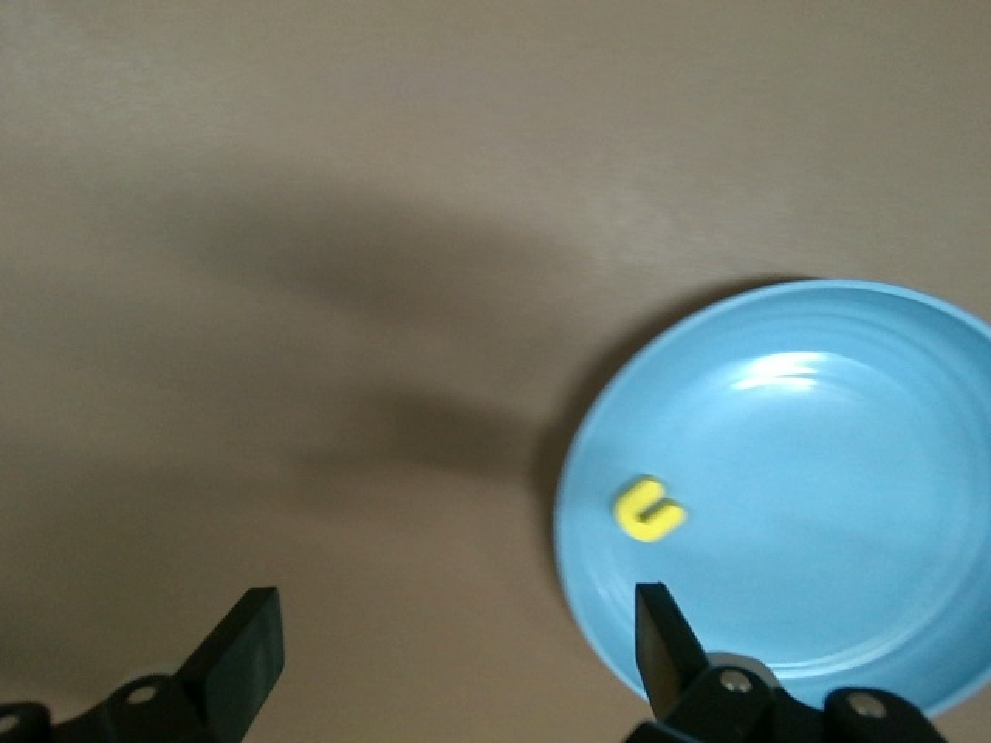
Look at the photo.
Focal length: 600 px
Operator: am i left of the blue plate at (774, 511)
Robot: yes
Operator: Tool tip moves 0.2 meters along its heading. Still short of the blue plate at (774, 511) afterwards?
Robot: no
